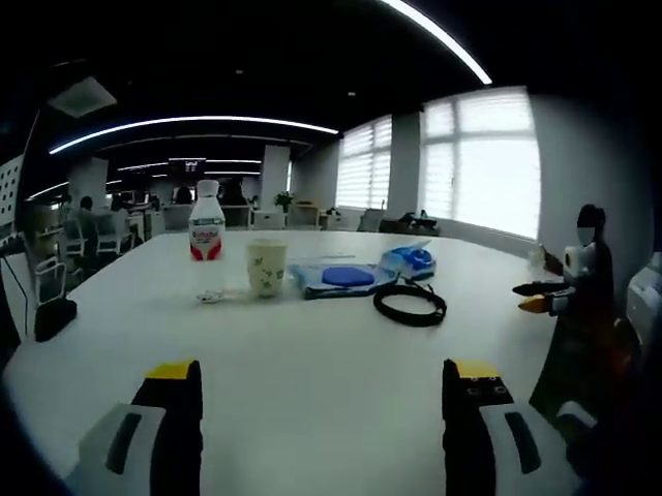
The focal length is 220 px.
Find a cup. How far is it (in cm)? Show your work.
Location: (265, 268)
Edge pixels: (266, 240), (266, 297)
Size in pixels = 297 − 240 = 57 px
Real size ≈ 9.1 cm
Depth = focal length × real size / size in pixels = 220 × 9.1 / 57 = 35.1 cm
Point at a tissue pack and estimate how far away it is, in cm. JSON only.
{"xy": [411, 261], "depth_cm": 48.8}
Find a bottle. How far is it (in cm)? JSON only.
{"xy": [207, 222], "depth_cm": 49.7}
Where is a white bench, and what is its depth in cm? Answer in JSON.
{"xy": [310, 363], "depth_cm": 20.7}
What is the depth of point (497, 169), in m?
1.656
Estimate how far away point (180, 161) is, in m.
2.843
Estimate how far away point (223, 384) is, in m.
0.158
